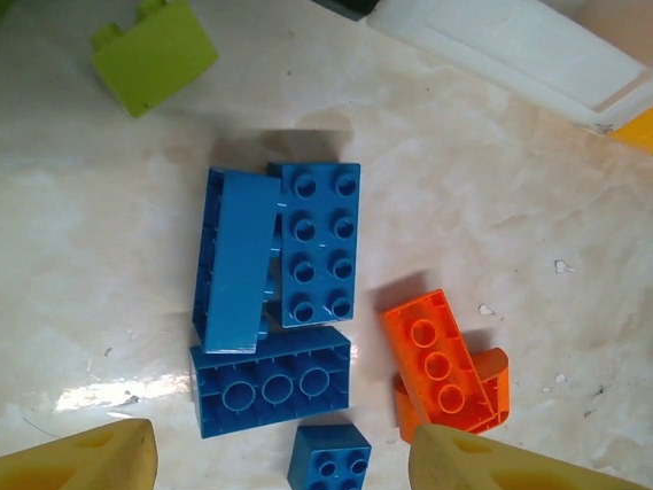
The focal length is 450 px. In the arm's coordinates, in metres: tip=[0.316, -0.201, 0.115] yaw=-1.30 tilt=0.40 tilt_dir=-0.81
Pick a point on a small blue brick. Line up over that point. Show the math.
Small blue brick: pixel (329, 464)
Where the gripper would land: (213, 327)
Offset right in the image ≈ 0.054 m
Offset up in the image ≈ -0.078 m
Image right, in the arm's axes = (cos(yaw), sin(yaw)) = (cos(-1.30), sin(-1.30)) = (0.267, -0.964)
Image up, in the arm's axes = (-sin(yaw), cos(yaw)) = (0.964, 0.267)
Move = offset right × image right + offset up × image up = 0.054 × (0.267, -0.964) + (-0.078) × (0.964, 0.267) = (-0.061, -0.073) m
Goal = tip + move = (0.316, -0.201) + (-0.061, -0.073) = (0.255, -0.274) m
Distance to move = √((-0.061)² + (-0.073)²) = 0.095 m
Lined up to begin with (within 0.02 m)? 0.095 ≥ 0.02, so no
